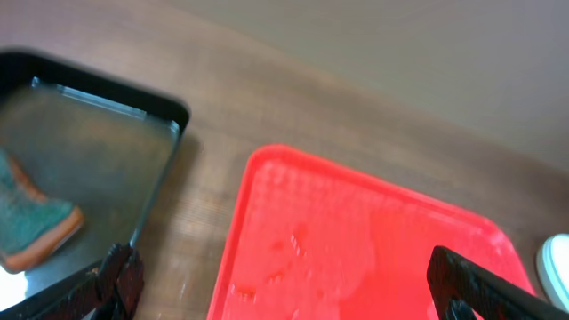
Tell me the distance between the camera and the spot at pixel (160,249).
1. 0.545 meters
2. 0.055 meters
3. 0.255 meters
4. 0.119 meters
3
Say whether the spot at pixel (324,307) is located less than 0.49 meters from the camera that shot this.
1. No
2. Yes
2
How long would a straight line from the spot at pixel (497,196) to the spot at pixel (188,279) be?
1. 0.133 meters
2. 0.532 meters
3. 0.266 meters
2
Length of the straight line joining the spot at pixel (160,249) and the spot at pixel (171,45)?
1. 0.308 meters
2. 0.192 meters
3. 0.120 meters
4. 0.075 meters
1
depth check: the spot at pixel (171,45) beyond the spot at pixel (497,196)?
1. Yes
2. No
2
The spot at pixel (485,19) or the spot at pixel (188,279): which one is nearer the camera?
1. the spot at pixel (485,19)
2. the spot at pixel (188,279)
2
